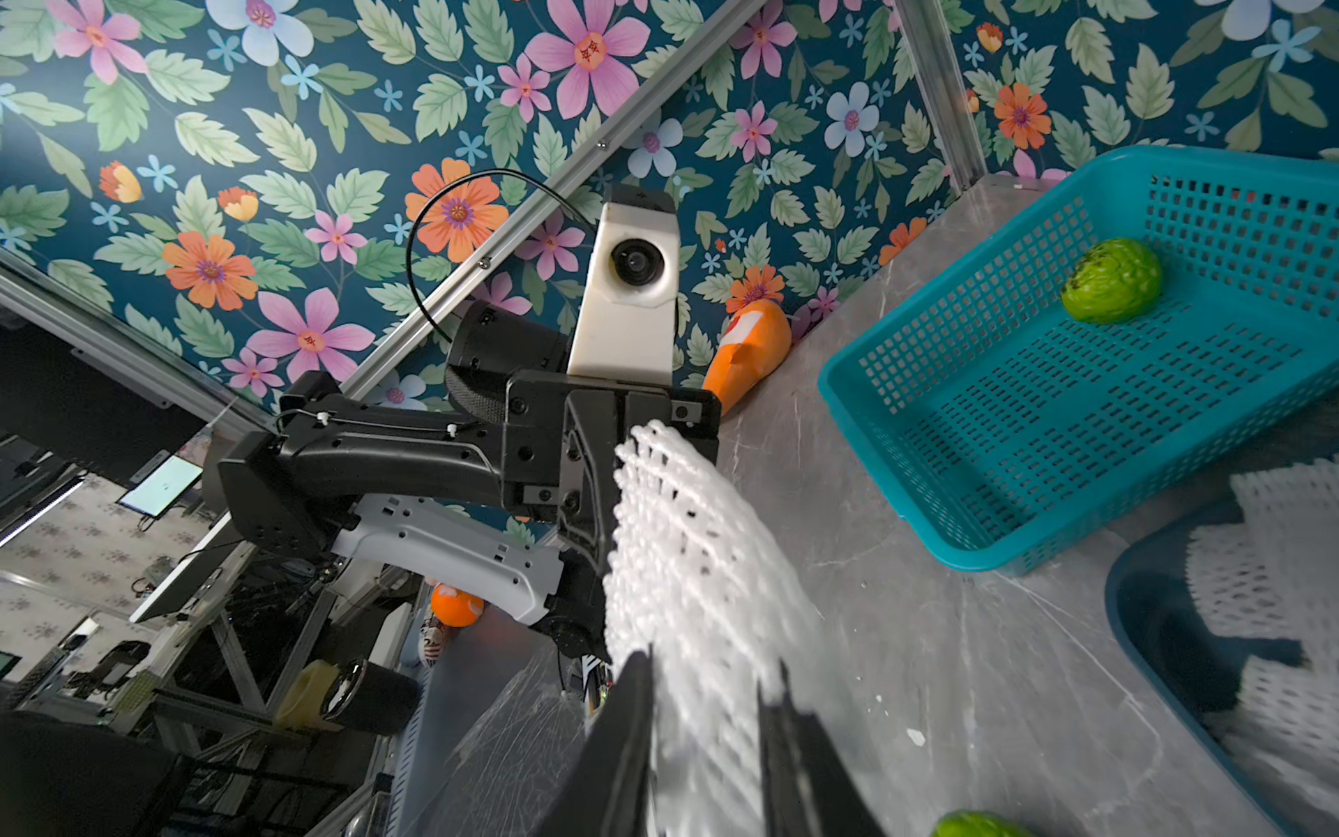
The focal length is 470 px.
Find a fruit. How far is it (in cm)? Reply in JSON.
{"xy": [1113, 286], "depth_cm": 41.7}
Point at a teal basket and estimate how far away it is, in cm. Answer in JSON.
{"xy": [1020, 420], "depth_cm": 45.5}
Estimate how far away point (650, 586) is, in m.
0.10
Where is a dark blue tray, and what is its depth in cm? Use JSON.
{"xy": [1188, 660], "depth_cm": 29.0}
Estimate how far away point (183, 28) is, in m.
0.47
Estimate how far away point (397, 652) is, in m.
0.91
